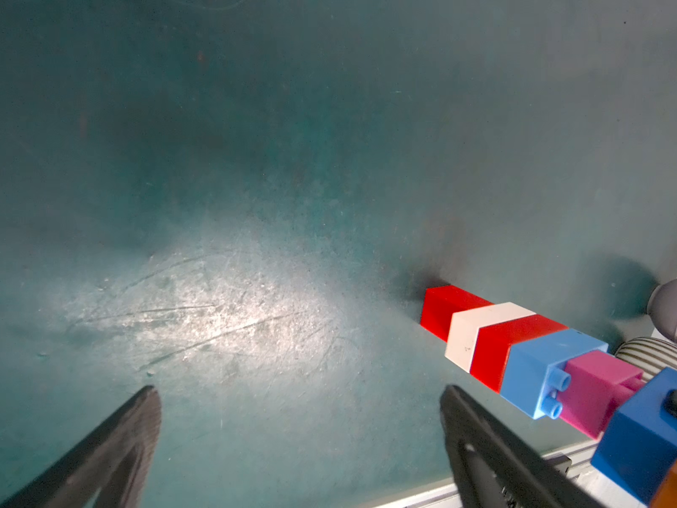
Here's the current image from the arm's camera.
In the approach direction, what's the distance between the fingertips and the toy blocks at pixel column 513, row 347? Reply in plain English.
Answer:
The toy blocks at pixel column 513, row 347 lie ahead of the gripper tips, along the gripper axis, by 2.4 inches.
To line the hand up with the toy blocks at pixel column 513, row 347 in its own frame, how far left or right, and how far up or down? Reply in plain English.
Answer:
To center the toy blocks at pixel column 513, row 347 on the tool axis, the gripper moves 4.8 inches to the right and 1.3 inches down.
